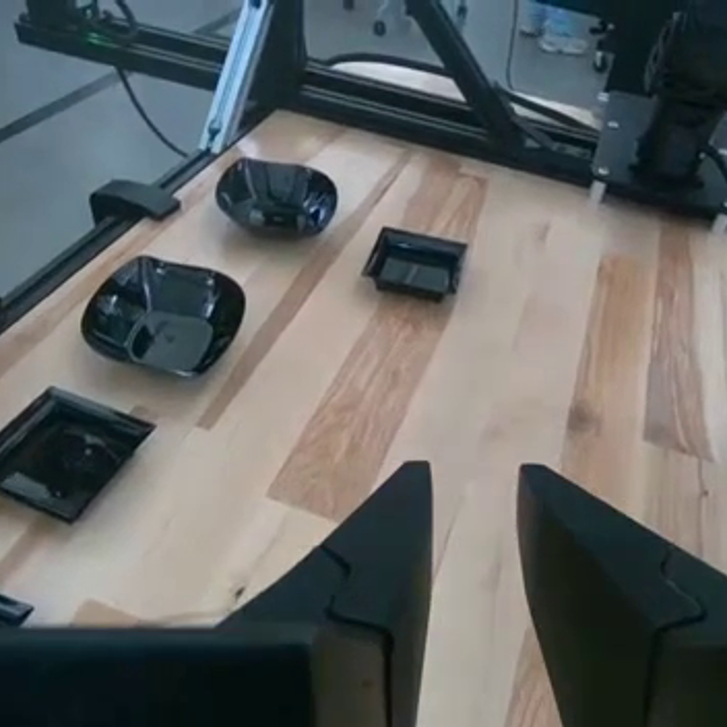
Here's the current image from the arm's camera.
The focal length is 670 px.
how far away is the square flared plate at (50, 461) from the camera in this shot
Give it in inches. 12.4 in
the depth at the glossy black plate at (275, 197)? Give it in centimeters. 49.2 cm
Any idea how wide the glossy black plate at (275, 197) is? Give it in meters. 0.084 m
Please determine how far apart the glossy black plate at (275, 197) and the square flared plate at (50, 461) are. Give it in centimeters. 25.6 cm
